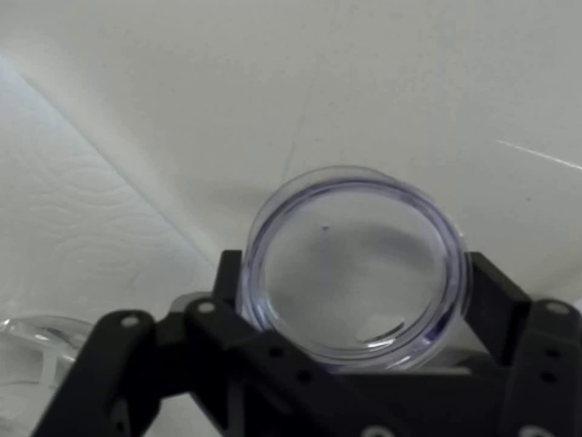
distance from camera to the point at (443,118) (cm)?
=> around 18.4 cm
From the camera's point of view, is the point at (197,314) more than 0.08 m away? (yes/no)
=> yes
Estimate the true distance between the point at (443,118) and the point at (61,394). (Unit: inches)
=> around 6.4 in
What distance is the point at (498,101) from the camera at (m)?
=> around 0.181 m
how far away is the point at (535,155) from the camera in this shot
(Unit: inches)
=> around 7.4 in
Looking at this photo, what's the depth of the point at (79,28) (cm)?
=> around 17.8 cm
